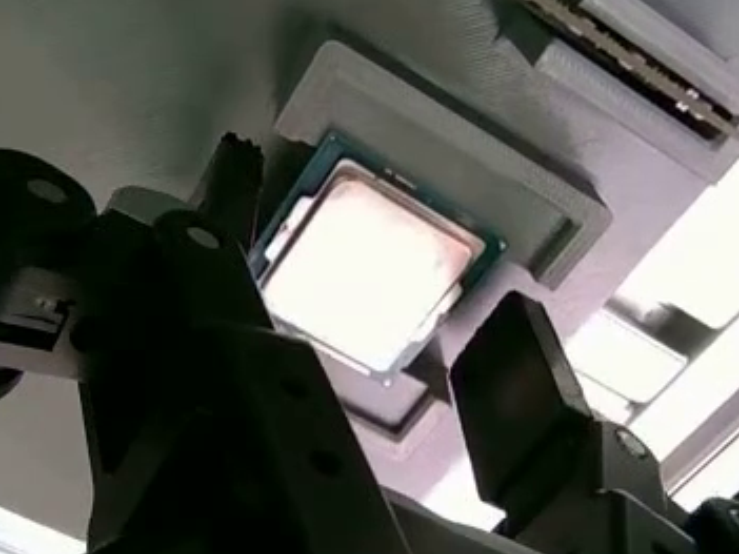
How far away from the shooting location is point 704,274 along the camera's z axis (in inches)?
6.87

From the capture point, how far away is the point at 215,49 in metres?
0.141

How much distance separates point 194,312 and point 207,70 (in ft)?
0.196

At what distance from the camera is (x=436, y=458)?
0.186m

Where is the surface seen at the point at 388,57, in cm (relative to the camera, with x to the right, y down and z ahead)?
(0.3, -3.7, 14.3)

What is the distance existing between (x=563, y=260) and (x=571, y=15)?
0.156 ft

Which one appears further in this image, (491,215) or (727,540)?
(491,215)

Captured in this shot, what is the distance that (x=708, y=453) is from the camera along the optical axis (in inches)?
7.78

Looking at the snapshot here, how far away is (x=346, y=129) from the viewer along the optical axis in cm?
13.9

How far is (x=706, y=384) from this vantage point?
188mm

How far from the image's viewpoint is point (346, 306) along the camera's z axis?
151 mm

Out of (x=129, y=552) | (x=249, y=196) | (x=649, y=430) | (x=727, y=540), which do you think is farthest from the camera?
(x=649, y=430)

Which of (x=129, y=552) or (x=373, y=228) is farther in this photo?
(x=373, y=228)

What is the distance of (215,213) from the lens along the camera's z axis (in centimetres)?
13.0

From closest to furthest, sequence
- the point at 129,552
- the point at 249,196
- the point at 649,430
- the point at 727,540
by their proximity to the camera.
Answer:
the point at 129,552 < the point at 727,540 < the point at 249,196 < the point at 649,430

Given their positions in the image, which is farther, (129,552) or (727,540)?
(727,540)

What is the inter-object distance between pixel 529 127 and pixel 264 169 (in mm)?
47

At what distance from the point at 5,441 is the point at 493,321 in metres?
0.112

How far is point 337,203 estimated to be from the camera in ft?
0.463

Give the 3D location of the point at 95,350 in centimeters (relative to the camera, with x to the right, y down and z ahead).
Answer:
(-3.6, 1.0, 10.8)

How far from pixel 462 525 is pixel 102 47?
99 millimetres

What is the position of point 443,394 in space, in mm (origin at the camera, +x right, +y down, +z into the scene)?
(14, 23, 165)
